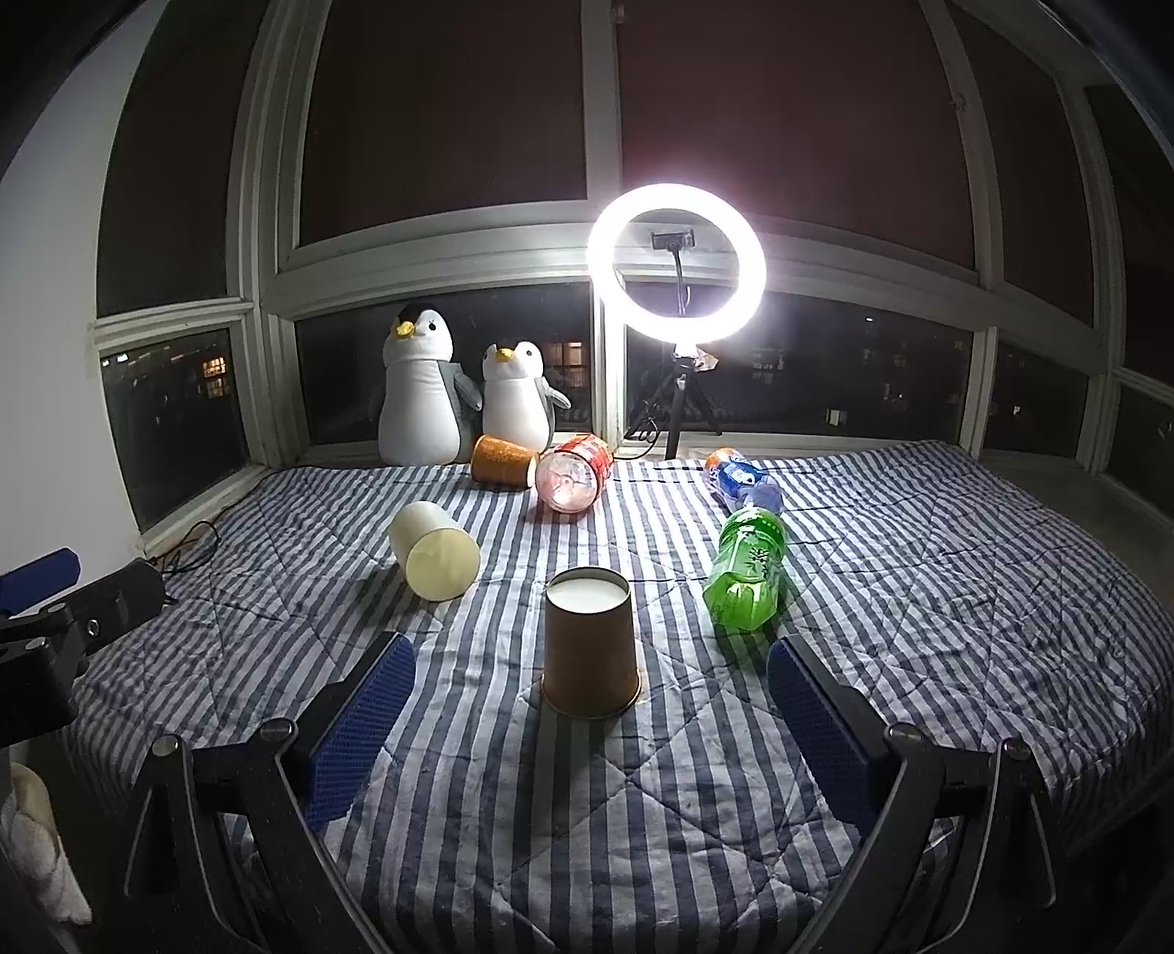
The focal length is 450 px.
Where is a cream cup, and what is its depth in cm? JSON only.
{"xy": [435, 552], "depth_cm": 39.5}
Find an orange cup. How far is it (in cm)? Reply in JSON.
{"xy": [503, 459], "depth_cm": 63.6}
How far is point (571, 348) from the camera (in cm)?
82.0
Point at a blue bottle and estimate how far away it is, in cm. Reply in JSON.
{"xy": [742, 481], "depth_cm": 52.2}
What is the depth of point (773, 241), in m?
0.666
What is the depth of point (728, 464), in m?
0.569
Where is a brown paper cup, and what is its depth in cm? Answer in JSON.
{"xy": [589, 641], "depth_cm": 26.6}
